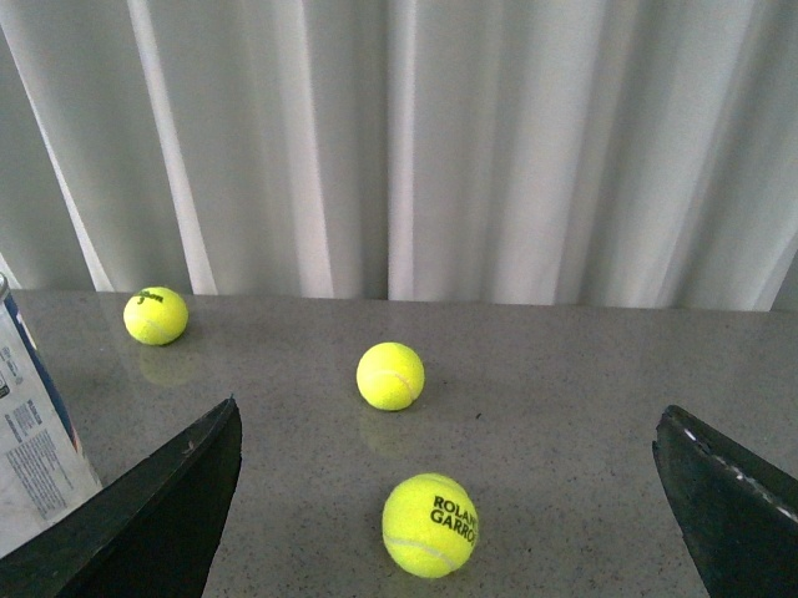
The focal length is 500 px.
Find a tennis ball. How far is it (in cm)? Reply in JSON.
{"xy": [430, 523], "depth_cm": 32.6}
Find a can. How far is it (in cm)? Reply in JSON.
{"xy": [48, 476], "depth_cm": 30.8}
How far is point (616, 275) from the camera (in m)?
0.696
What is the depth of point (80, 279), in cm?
72.1
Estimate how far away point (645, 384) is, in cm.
54.8
